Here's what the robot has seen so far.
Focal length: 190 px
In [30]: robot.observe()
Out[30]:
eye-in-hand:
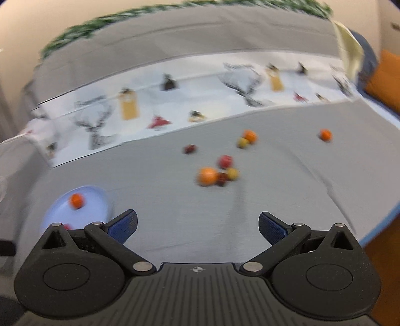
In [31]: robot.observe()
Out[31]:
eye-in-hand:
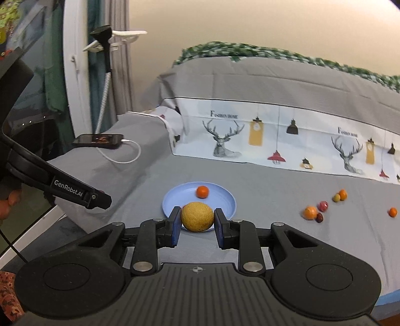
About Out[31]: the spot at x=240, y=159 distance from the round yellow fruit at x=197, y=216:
66.5cm.
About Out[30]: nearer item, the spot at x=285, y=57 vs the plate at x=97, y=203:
The plate at x=97, y=203.
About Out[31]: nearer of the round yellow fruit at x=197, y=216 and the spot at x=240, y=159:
The round yellow fruit at x=197, y=216.
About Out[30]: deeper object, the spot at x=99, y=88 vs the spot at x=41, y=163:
The spot at x=99, y=88.
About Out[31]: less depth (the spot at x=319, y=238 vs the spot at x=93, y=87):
The spot at x=319, y=238.
